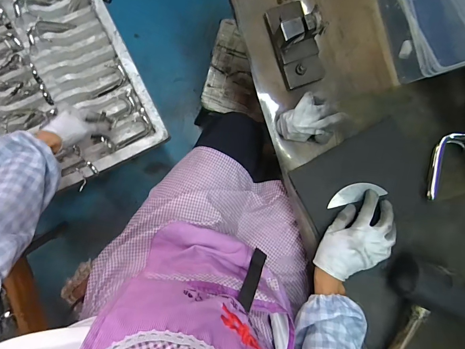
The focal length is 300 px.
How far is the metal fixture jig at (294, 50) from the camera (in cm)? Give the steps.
Opposite edges: (287, 2), (313, 83)
Real size ~ 13.2 cm
Apparent size = sqrt((313 - 287)**2 + (83 - 2)**2) = 85 px
Distance = focal length * real size / apparent size = 300 * 13.2 / 85 = 46.6 cm
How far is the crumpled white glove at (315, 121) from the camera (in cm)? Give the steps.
Opposite edges: (318, 96), (284, 140)
Real size ~ 8.7 cm
Apparent size = sqrt((318 - 284)**2 + (140 - 96)**2) = 56 px
Distance = focal length * real size / apparent size = 300 * 8.7 / 56 = 46.6 cm
